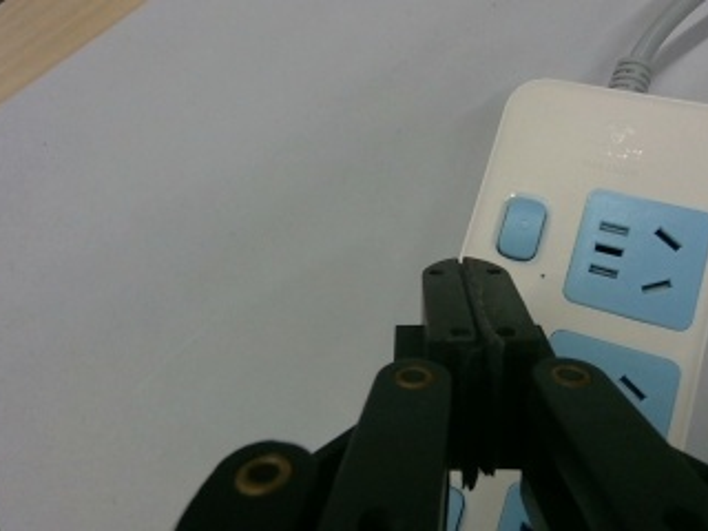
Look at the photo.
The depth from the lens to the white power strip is 5 inches.
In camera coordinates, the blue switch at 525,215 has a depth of 6 inches.
